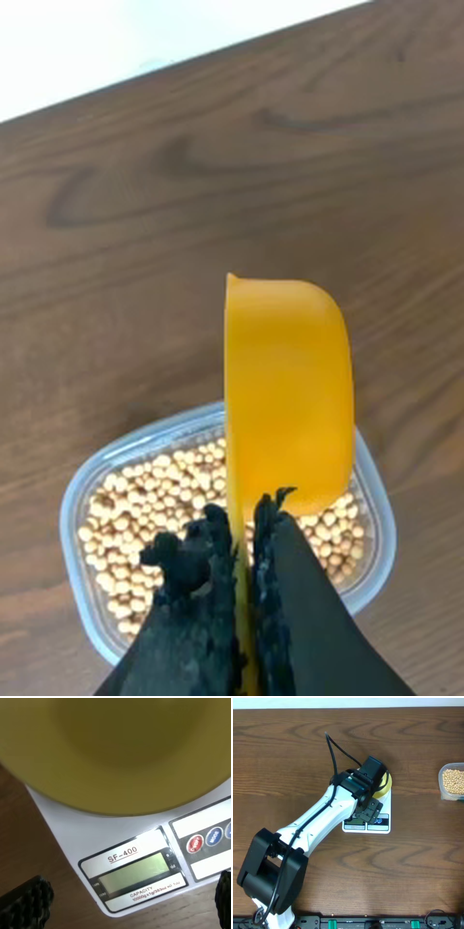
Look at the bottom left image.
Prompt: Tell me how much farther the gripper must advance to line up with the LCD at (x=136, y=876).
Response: ~50 mm.

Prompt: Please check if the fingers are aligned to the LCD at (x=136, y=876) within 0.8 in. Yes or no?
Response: No.

